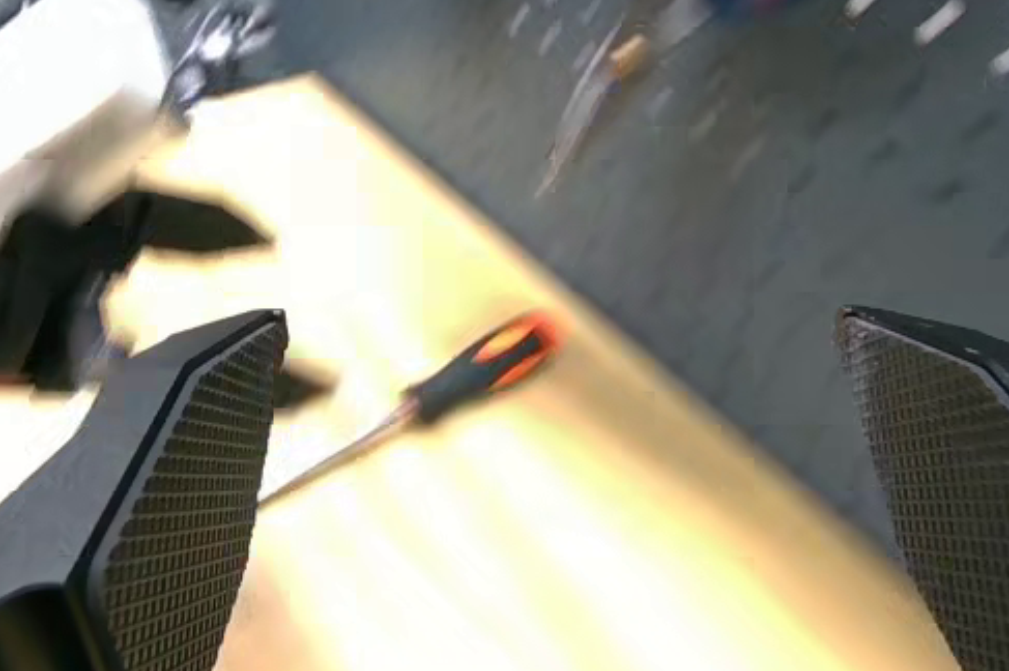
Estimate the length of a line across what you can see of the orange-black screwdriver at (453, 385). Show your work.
Physical size ≈ 14.0 cm
Edge pixels: (294, 477), (553, 329)
Size in the image = √((553 - 294)² + (477 - 329)²) = 298 px
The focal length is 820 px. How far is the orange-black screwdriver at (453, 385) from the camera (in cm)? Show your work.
Depth = focal length · physical size / size in the image = 820 · 14.0 / 298 = 38.5 cm
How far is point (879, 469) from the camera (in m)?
0.095
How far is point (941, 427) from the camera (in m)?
0.082
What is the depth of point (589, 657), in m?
0.294
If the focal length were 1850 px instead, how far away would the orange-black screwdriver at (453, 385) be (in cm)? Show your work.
Depth = focal length · physical size / size in the image = 1850 · 14.0 / 298 = 86.9 cm
